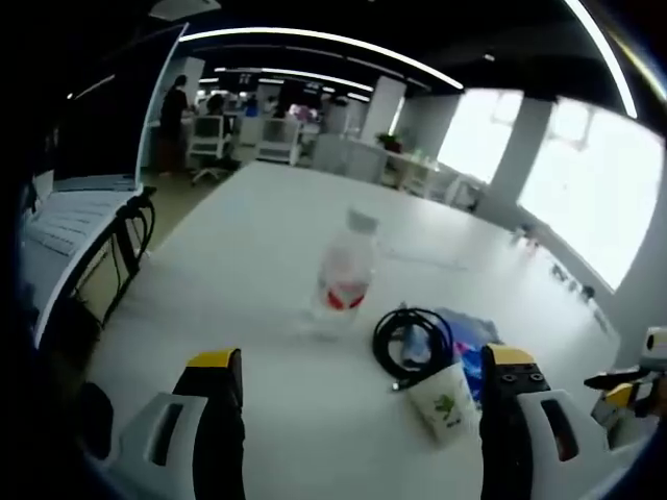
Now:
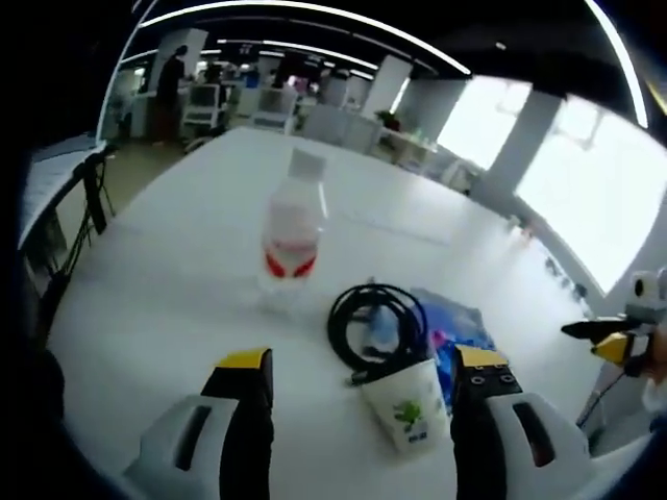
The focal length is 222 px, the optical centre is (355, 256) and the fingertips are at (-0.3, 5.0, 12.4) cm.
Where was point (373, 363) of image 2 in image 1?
[413, 371]
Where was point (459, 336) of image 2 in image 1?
[477, 345]
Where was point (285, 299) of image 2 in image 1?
[337, 326]
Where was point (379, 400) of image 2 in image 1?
[421, 399]
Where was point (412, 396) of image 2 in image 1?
[448, 391]
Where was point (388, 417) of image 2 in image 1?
[429, 410]
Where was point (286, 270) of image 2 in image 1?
[343, 303]
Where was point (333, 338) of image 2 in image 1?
[378, 354]
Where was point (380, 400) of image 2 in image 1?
[422, 399]
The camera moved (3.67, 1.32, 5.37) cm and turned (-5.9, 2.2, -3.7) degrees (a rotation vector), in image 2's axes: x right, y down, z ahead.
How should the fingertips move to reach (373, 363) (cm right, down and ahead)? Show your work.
Match in image 1: (413, 371)
Lens distortion: too large to triangulate
Estimated depth ≈ 21.9 cm
Right of the camera ≈ 1.9 cm
Down from the camera ≈ 11.5 cm
From the fingertips = (right, down, depth) - fingertips = (1.9, 11.5, 21.9) - (-0.3, 5.0, 12.4) = (2.2, 6.5, 9.5) cm
Would the fingertips close on that exact spot? no
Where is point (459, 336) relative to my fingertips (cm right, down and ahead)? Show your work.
Match in image 1: (477, 345)
Lens distortion: too large to triangulate
Estimated depth ≈ 29.2 cm
Right of the camera ≈ 15.6 cm
Down from the camera ≈ 12.1 cm
From the fingertips = (right, down, depth) - fingertips = (15.6, 12.1, 29.2) - (-0.3, 5.0, 12.4) = (15.9, 7.1, 16.8) cm
Would the fingertips close on that exact spot? no
